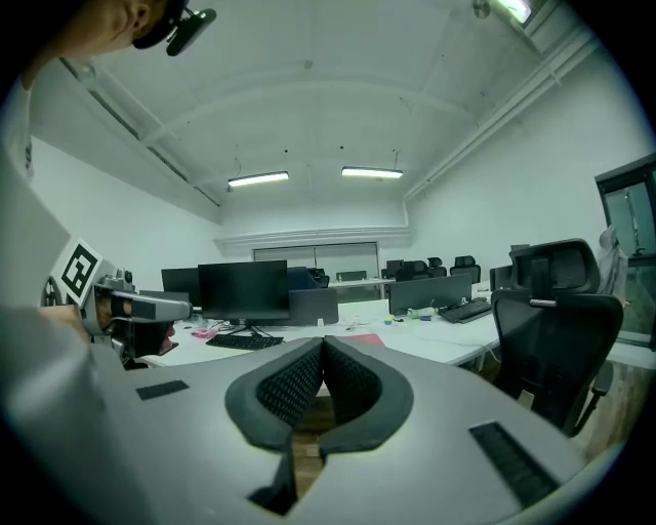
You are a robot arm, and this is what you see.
Which is closer to where the photo was taken from, the surface at (416, 184) or the surface at (346, 169)? Answer in a sentence.
=> Of the surface at (416, 184) and the surface at (346, 169), the camera is closer to the surface at (346, 169).
Can you measure the surface at (463, 225) to the surface at (416, 184), in cm? Round it. Answer in a sentence.
=> The direct distance between the surface at (463, 225) and the surface at (416, 184) works out to 144 cm.
How far from the surface at (218, 156) is the surface at (346, 169), in cm? Round it. Answer in a sentence.
=> The surface at (346, 169) and the surface at (218, 156) are 256 cm apart.
What's the range from the camera to the surface at (333, 128), in cm? Round it. Answer in a sentence.
=> The estimated depth of the surface at (333, 128) from the camera is 218 cm.
Between the surface at (457, 269) and the surface at (218, 156), which is at greater depth? Answer in a sentence.
=> Of the two, the surface at (457, 269) and the surface at (218, 156), the farther is the surface at (218, 156).
What's the camera's distance to the surface at (459, 197), in cm? Round it. Answer in a sentence.
=> The distance from the camera to the surface at (459, 197) is 226 cm.
From the viewpoint of this shot, is the surface at (463, 225) under 520 cm away? Reply YES or NO.
=> YES
